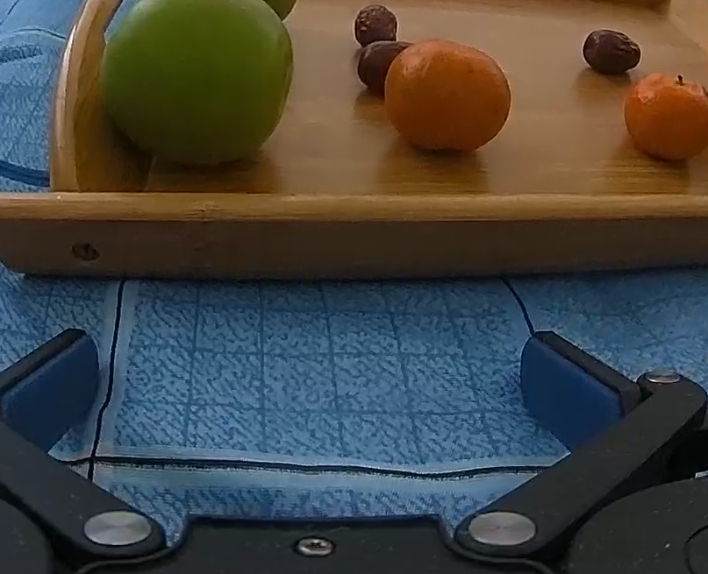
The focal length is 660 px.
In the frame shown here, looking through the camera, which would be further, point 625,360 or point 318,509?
point 625,360

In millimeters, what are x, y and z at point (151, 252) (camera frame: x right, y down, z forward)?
(-52, -8, 164)

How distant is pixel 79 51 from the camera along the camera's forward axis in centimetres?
19.4

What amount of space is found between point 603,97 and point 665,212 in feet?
0.363

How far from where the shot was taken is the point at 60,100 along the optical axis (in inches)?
7.00

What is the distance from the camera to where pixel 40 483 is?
6.8 centimetres

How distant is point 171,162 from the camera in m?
0.201

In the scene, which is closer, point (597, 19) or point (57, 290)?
point (57, 290)

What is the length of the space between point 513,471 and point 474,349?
37 millimetres

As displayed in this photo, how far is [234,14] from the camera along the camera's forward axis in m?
0.174

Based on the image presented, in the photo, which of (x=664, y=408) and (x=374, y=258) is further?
(x=374, y=258)

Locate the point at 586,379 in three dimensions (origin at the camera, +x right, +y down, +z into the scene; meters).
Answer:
(0.042, 0.018, 0.114)

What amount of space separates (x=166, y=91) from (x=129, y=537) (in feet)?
0.462

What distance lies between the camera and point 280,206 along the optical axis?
0.163m

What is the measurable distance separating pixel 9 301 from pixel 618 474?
0.149 metres

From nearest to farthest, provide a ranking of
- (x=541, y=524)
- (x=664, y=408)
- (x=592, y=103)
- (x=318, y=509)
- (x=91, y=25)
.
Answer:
(x=541, y=524), (x=664, y=408), (x=318, y=509), (x=91, y=25), (x=592, y=103)

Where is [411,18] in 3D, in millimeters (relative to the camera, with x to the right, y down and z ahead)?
(30, -134, 309)

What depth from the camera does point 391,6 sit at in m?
0.321

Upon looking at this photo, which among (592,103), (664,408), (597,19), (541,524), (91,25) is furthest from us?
(597,19)

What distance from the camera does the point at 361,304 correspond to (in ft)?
0.570

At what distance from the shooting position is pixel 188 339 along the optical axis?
15.7 centimetres

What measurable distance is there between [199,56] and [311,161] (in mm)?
55

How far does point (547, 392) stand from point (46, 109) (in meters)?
0.201
